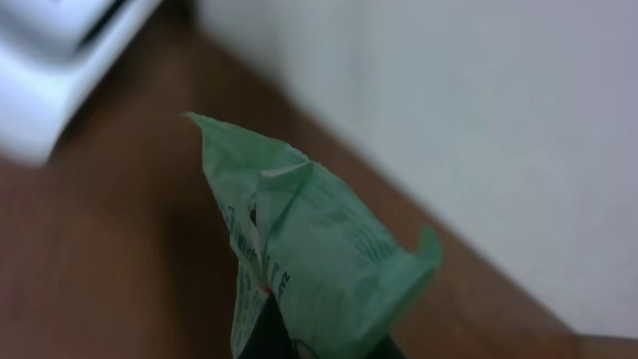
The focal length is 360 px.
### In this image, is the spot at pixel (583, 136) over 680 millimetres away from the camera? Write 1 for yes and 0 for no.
0

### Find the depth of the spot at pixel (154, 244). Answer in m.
0.204 metres

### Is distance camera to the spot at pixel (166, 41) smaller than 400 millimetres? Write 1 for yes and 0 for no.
1

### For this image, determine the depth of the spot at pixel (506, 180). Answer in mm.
351 millimetres

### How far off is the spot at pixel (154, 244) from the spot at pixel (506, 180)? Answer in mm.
317 millimetres

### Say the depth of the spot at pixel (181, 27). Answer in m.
0.241 metres

